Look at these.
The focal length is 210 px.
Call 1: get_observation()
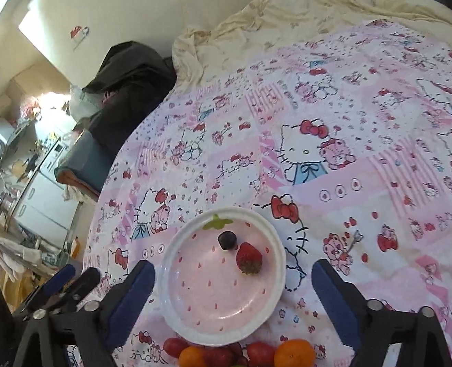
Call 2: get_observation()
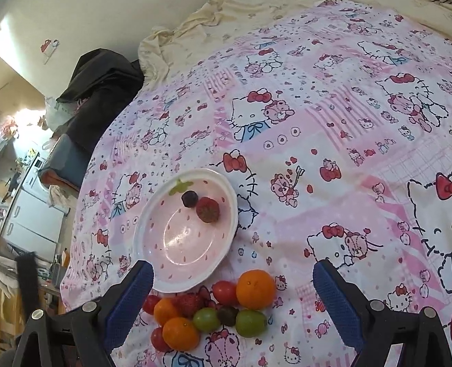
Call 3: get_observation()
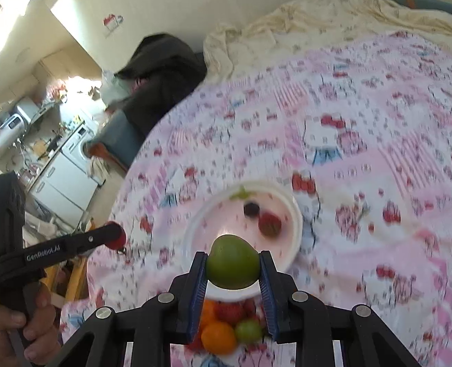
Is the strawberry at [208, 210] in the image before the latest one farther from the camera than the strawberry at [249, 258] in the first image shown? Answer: Yep
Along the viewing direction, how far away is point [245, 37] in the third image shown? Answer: 114.7 cm
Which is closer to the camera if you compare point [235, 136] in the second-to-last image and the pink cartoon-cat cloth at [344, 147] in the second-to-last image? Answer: The pink cartoon-cat cloth at [344, 147] in the second-to-last image
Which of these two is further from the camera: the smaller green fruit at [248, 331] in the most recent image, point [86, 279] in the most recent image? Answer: Point [86, 279] in the most recent image
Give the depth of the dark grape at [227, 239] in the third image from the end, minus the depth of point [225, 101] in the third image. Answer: -39.0 cm
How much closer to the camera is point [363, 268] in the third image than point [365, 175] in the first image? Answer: 4.4 cm
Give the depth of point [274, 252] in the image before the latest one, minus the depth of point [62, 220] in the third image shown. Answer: -172.1 cm
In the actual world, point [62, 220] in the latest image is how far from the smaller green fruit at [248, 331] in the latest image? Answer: 264.5 cm
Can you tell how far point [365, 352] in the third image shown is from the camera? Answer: 3.7 cm
